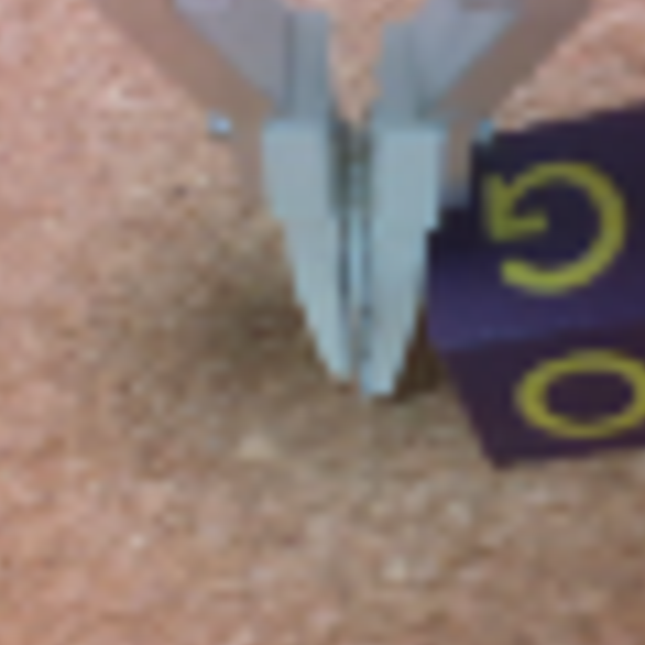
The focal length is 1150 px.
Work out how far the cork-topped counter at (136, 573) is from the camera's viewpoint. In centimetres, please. 18.3 centimetres
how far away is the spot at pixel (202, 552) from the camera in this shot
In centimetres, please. 18.2 centimetres
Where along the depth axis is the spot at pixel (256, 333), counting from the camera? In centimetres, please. 19.9 centimetres
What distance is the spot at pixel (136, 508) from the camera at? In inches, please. 7.4 inches
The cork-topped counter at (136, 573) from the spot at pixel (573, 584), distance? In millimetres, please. 68 millimetres
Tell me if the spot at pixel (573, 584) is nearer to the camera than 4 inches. No
